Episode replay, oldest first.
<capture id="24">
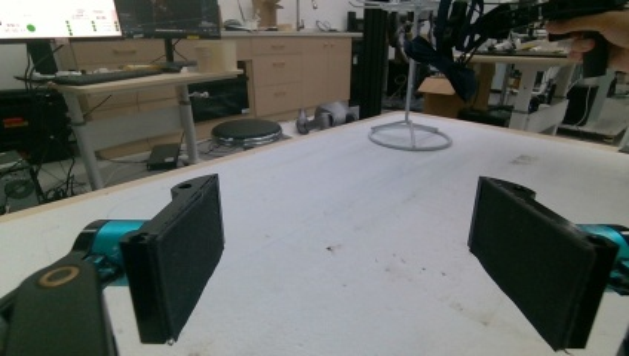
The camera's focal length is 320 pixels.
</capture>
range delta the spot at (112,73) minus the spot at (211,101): -134.5 cm
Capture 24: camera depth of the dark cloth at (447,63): 44.6 cm
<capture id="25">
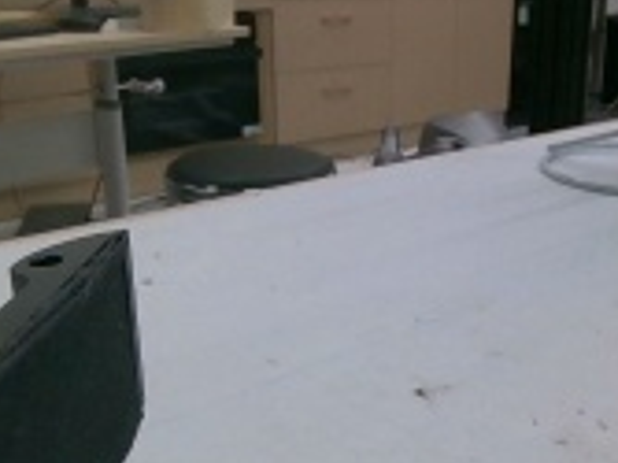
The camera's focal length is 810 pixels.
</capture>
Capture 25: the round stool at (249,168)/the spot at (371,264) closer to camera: the spot at (371,264)
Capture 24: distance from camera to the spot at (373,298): 21.6 cm
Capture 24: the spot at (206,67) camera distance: 159.0 cm
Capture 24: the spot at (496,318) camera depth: 20.0 cm
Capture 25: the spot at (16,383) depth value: 7.4 cm
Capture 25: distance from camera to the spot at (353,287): 36.0 cm
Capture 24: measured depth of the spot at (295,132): 279.1 cm
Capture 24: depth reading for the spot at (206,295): 21.9 cm
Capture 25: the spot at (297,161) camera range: 155.1 cm
